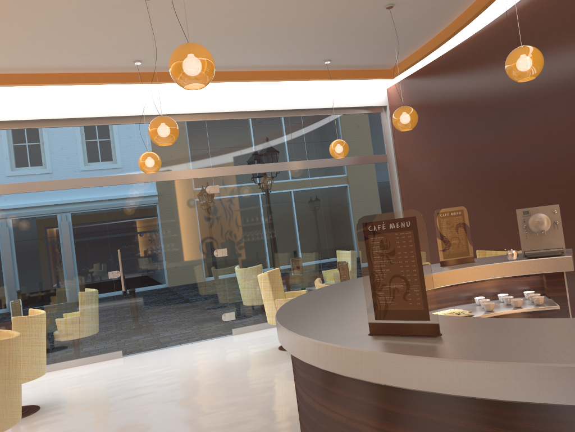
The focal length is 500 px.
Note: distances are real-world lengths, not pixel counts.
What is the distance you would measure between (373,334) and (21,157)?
6.70 m

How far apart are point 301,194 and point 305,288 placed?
1.56 meters

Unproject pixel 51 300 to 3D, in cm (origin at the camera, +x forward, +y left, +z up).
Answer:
(694, 329, -117)

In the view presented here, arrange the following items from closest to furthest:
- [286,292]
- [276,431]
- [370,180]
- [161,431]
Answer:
[276,431], [161,431], [286,292], [370,180]

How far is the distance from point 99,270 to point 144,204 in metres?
1.15

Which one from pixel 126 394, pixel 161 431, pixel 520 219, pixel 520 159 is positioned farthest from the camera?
pixel 520 159

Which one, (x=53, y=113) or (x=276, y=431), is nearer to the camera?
(x=276, y=431)

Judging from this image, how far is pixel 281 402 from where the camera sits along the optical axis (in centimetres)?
442

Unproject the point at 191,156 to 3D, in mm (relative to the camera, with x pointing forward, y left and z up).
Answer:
(7752, 1490, 931)

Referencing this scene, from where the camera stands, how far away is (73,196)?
7.14 m

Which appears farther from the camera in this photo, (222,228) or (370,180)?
(370,180)

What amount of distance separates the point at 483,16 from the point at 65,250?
6.42 m

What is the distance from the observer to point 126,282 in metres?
7.30

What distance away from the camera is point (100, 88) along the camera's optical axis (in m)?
7.16

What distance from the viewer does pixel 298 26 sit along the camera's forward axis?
6.18m

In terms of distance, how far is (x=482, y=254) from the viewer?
551 centimetres

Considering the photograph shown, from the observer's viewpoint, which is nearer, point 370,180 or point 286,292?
point 286,292

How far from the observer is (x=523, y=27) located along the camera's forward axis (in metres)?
5.76

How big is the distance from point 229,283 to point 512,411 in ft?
22.0

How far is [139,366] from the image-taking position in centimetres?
651

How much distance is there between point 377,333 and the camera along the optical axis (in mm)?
1737

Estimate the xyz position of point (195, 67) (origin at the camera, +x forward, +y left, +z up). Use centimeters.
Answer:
(310, 58, 92)

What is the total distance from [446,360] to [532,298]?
90.3 inches
